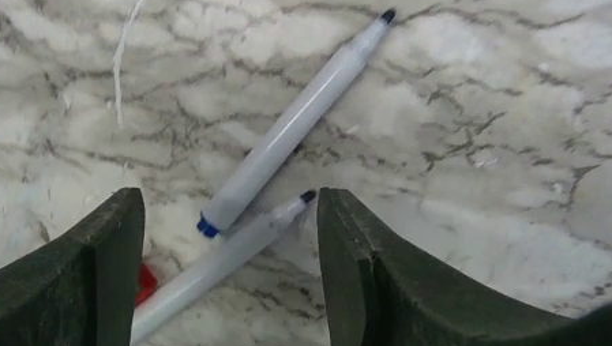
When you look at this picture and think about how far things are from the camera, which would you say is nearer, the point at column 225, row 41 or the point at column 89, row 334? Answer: It looks like the point at column 89, row 334 is nearer.
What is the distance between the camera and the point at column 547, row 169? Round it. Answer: It's roughly 18 cm from the lens.
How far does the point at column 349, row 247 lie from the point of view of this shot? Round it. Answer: It's about 11 cm away.
